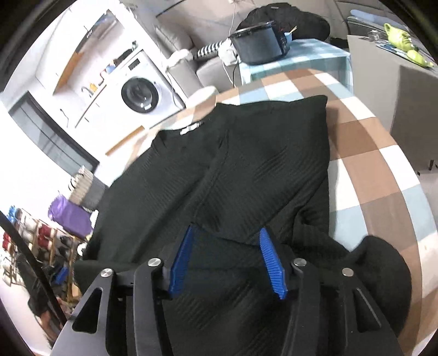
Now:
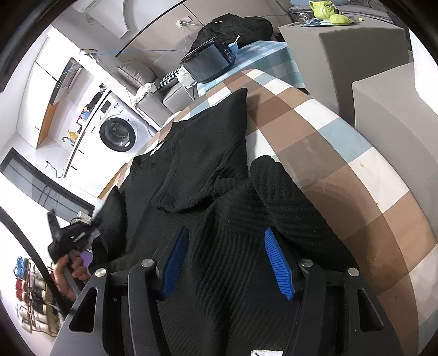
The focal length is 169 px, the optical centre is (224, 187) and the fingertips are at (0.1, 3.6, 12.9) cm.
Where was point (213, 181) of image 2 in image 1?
[291, 225]
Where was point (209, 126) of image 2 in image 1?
[275, 129]
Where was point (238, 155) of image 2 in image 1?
[323, 193]
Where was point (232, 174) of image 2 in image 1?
[312, 217]
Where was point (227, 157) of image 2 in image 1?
[310, 191]
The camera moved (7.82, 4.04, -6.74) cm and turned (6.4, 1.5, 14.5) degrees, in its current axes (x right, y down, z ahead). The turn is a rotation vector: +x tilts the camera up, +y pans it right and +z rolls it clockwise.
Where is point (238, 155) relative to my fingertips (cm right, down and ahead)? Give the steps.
Match in image 1: (323, 193)
Lens distortion: too large to triangulate
Depth: about 21.7 cm
Right of the camera = (x - centre x) * depth / focal length = (238 - 224) * 21.7 / 169 = 1.8 cm
Down from the camera = (y - centre y) * depth / focal length = (155 - 187) * 21.7 / 169 = -4.1 cm
Offset = (right, down, depth) - fingertips = (1.8, -4.1, 21.7) - (0.1, 3.6, 12.9) = (1.7, -7.7, 8.8) cm
Would closing now pinch that exact spot? no
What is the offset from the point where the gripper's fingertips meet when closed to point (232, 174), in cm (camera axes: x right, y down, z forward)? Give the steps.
Match in image 1: (312, 217)
Lens distortion: too large to triangulate
Depth: about 20.3 cm
Right of the camera = (x - centre x) * depth / focal length = (232 - 224) * 20.3 / 169 = 1.0 cm
Down from the camera = (y - centre y) * depth / focal length = (174 - 187) * 20.3 / 169 = -1.6 cm
Offset = (right, down, depth) - fingertips = (1.0, -1.6, 20.3) - (0.1, 3.6, 12.9) = (0.9, -5.2, 7.4) cm
Would closing now pinch that exact spot? no
